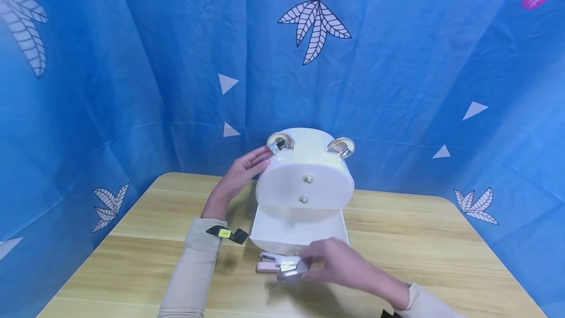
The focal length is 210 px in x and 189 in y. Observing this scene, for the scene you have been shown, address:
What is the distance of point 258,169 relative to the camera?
446mm

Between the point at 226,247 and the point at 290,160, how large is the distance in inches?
11.28

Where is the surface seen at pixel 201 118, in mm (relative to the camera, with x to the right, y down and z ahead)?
(-237, -126, 580)

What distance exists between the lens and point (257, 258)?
1.601 ft

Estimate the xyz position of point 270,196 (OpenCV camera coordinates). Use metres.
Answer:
(-0.038, 0.099, 0.497)

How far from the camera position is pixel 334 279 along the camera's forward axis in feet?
1.11

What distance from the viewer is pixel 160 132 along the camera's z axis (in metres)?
0.61

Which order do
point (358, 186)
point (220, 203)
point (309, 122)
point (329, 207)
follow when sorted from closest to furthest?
point (220, 203) → point (329, 207) → point (309, 122) → point (358, 186)

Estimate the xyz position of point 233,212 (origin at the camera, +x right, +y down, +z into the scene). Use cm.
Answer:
(-14.6, 16.4, 58.3)

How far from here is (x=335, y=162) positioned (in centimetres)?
47.1

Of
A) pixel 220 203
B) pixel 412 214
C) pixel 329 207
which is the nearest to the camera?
pixel 220 203

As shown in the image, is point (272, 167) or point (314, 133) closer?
point (272, 167)

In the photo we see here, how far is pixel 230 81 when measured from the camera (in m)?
0.51

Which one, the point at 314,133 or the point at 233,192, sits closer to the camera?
the point at 233,192

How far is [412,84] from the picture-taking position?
485 millimetres

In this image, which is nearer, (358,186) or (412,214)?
(412,214)

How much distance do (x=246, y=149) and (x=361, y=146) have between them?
0.35m

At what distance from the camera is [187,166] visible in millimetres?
701

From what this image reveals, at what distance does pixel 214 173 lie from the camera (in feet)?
2.37

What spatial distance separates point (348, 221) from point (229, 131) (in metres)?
0.48

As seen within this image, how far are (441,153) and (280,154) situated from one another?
1.573 feet

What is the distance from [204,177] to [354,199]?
54.0cm

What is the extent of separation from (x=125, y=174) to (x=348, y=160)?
2.110 ft
